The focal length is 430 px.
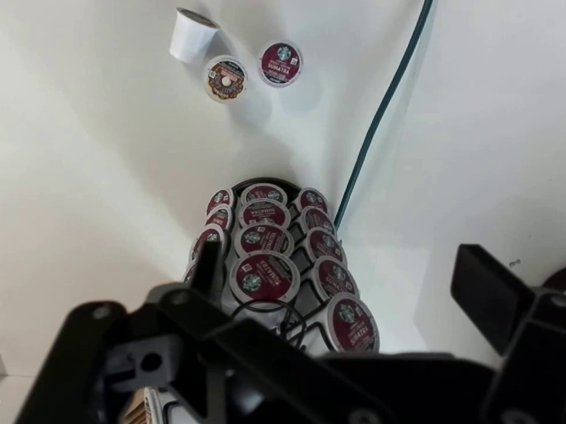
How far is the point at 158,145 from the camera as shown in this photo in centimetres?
53.0

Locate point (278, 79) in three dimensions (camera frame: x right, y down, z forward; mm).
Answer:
(-5, -143, 468)

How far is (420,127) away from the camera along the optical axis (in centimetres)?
54.1

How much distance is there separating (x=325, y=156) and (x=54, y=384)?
0.490m

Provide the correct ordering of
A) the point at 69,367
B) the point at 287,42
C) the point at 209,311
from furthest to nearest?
the point at 287,42, the point at 209,311, the point at 69,367

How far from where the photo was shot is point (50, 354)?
8.9 cm

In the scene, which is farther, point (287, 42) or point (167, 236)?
point (167, 236)

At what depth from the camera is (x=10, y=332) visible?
0.618 metres

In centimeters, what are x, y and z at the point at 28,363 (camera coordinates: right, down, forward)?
(-39.0, 23.3, 64.0)

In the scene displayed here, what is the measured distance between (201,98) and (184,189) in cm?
12.0

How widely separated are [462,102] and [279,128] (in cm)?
22.0

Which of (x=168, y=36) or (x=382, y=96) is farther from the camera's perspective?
(x=382, y=96)

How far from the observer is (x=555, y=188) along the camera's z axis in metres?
0.579

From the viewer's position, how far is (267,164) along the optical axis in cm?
54.8

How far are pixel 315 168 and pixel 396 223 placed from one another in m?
0.136

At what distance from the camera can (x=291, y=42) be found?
49.4cm

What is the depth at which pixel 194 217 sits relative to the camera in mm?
569

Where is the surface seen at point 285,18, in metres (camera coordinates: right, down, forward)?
(0.002, -0.216, 0.484)

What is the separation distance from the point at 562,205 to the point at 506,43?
9.03 inches

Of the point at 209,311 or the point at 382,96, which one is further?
the point at 382,96

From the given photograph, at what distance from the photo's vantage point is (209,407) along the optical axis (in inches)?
3.87

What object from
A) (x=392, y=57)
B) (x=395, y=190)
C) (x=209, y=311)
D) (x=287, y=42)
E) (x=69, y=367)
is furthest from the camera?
(x=395, y=190)

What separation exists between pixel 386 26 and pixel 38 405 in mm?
510
